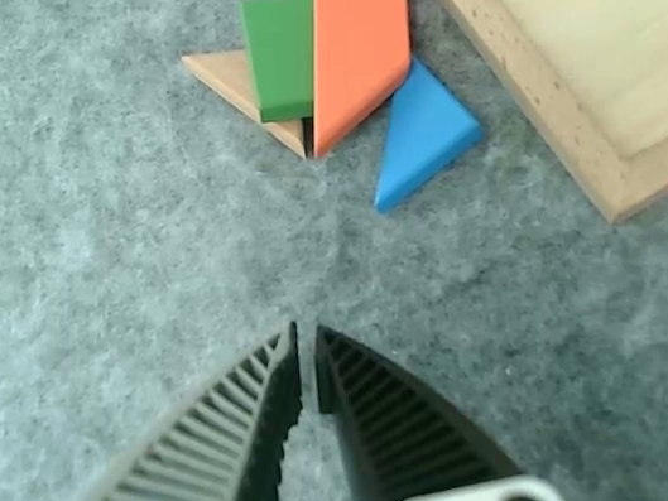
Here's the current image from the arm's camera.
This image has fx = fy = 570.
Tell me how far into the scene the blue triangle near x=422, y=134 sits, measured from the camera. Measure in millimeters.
142 millimetres

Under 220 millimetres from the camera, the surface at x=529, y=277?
Yes

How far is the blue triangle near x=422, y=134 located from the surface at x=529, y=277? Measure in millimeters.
43 millimetres

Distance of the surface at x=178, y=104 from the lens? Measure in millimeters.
164 millimetres

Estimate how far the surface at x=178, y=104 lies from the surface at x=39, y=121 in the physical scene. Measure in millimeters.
46 millimetres

